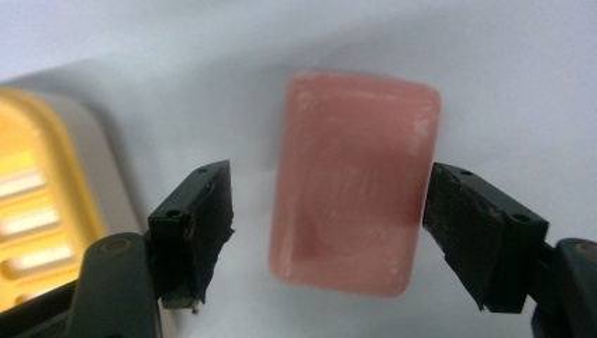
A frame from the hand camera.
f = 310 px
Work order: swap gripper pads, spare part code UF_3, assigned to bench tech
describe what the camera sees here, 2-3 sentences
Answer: A pink rectangular bar with rounded corners lies on a plain pale surface, between two black gripper jaws. At the left edge there's part of a yellow slotted tray with a whitish base, out of focus.
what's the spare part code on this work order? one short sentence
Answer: The spare part code is UF_3.
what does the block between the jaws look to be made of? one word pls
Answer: Soap
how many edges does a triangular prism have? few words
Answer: Nine edges
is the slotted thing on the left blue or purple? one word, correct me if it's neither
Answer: Yellow
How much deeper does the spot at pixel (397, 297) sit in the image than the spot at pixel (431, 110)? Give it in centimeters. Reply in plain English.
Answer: 4.3 cm.
